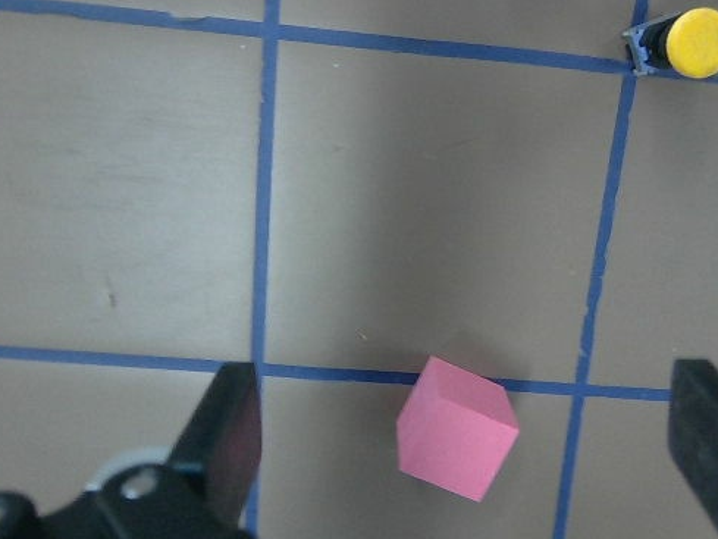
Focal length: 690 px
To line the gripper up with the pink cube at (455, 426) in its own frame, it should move 0.9 cm to the right and 15.5 cm down.
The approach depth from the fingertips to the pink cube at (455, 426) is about 25.1 cm.
